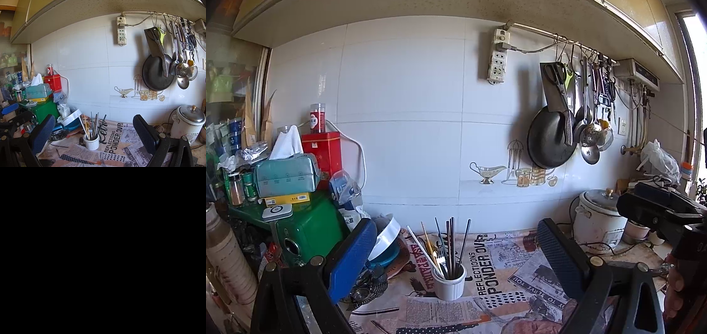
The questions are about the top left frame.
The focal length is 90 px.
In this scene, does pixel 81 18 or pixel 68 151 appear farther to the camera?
pixel 81 18

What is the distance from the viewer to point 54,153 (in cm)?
38.4

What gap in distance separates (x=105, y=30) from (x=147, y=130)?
0.631 meters

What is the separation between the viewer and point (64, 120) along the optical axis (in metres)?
0.554

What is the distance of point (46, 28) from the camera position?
560 mm

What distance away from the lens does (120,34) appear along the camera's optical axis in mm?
511

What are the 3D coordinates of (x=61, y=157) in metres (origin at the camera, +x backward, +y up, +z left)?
(-0.366, -0.424, 0.229)

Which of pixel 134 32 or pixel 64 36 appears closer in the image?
pixel 134 32

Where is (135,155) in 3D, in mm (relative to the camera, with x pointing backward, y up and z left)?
(-382, -398, -195)

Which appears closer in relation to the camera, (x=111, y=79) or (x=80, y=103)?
(x=111, y=79)

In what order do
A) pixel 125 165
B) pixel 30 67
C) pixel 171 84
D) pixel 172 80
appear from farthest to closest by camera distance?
1. pixel 30 67
2. pixel 171 84
3. pixel 172 80
4. pixel 125 165

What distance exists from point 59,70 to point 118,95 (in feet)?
1.738

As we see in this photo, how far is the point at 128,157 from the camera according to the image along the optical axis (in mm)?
375

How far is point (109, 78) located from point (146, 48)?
1.052 ft

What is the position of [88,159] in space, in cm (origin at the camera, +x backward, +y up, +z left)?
(-37.7, -41.4, 6.6)

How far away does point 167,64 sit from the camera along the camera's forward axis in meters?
0.421

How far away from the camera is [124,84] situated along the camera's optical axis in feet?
1.986

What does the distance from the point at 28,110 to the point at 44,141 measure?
0.668m

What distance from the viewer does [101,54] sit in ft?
1.989

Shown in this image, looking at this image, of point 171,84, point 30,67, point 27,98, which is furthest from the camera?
point 30,67

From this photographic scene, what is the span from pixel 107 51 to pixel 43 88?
0.527m

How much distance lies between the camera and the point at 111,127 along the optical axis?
2.203 feet

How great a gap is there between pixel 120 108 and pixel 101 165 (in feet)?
1.348
